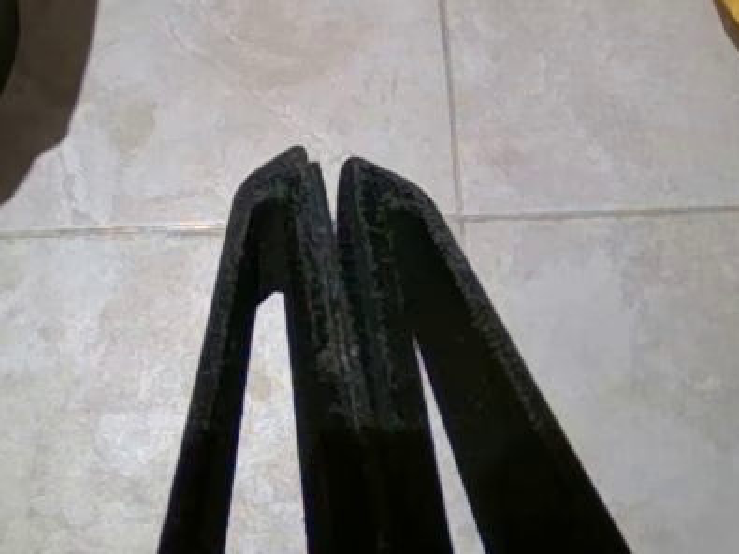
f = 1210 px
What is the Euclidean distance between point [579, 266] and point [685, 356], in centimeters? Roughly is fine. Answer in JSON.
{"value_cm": 7}
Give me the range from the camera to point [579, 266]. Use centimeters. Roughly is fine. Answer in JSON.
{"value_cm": 69}
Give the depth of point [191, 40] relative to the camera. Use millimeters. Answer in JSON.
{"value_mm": 697}
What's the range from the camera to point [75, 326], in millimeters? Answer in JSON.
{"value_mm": 659}
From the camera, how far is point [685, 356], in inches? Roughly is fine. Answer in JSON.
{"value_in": 27}
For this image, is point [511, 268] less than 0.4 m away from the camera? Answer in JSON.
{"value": false}
